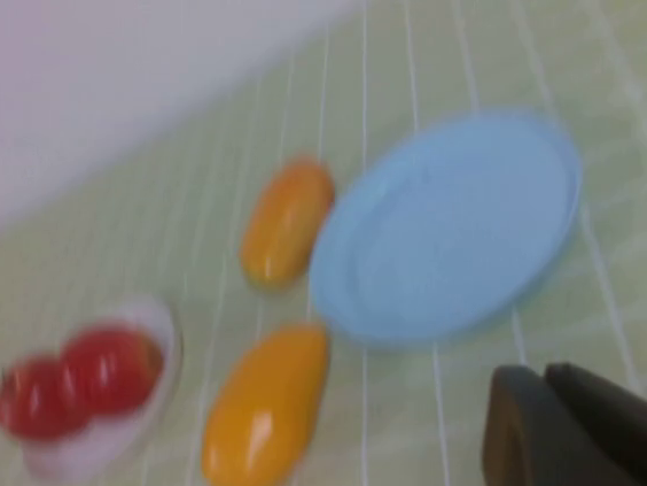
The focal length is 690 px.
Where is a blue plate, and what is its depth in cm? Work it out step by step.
Location: (446, 231)
Endpoints: (331, 323), (566, 134)
Size in pixels = √((566 − 331)² + (323 − 134)²) = 302 px
Real size ≈ 19.4 cm
Depth = focal length × real size / size in pixels = 690 × 19.4 / 302 = 44.3 cm
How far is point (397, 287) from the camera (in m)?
0.468
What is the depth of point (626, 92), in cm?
44.4
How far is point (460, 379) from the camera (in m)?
0.396
